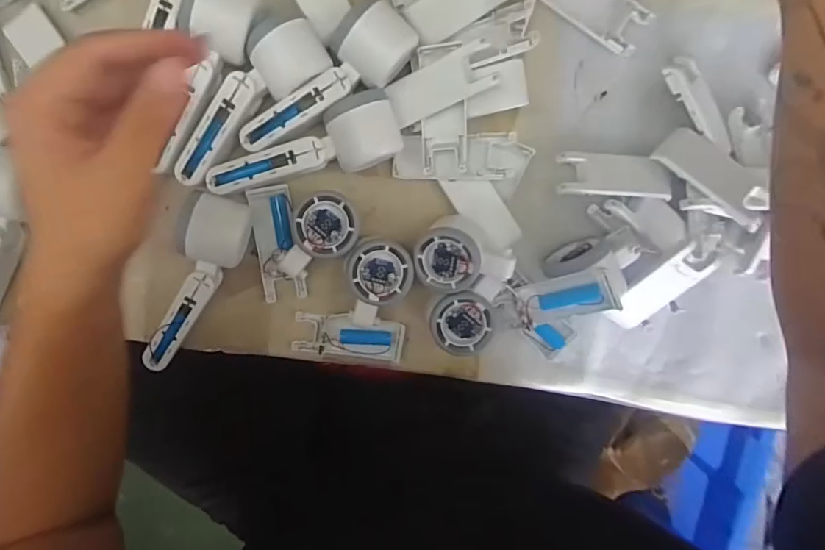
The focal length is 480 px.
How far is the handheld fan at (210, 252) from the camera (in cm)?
42.8
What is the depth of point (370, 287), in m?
0.41
